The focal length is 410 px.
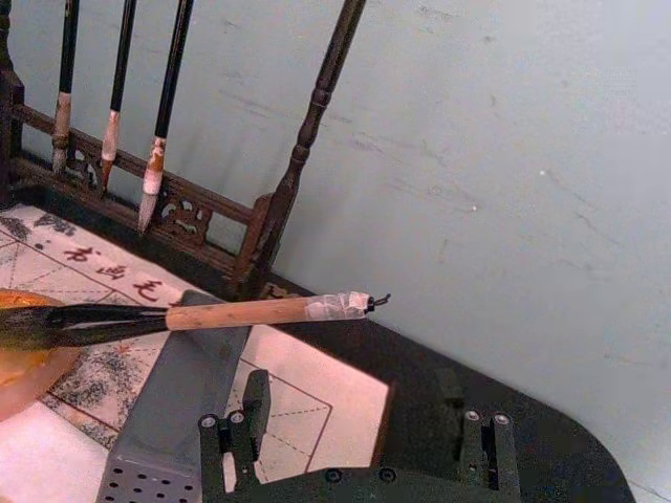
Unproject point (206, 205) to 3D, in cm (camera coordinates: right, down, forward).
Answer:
(-9.9, -3.6, 32.0)

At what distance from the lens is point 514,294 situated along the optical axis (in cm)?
40.2

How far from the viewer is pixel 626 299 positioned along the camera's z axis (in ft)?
1.23

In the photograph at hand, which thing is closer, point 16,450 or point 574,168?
point 16,450

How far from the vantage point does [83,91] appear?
17.89 inches

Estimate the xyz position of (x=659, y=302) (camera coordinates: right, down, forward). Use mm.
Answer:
(294, 45, 368)

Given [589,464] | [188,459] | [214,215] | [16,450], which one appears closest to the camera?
[188,459]

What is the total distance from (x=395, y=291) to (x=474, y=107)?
19.4 cm

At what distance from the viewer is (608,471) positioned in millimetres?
370

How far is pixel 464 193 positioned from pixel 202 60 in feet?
0.94

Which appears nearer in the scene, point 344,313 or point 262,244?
point 344,313

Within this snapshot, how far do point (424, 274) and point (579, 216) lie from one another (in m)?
0.15

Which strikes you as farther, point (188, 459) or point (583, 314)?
point (583, 314)

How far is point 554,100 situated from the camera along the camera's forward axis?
0.33 metres

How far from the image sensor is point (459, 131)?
363mm

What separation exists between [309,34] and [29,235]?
307 millimetres

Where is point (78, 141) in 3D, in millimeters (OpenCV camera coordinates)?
(-202, -87, 324)

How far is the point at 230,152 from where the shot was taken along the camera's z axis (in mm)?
431

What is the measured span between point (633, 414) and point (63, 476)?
48.7cm

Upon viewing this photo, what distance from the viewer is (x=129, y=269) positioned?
1.214 ft

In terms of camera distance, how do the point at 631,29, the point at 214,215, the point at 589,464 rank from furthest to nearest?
the point at 214,215 > the point at 589,464 > the point at 631,29

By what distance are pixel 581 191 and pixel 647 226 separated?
0.06m

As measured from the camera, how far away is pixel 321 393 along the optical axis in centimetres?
32.5
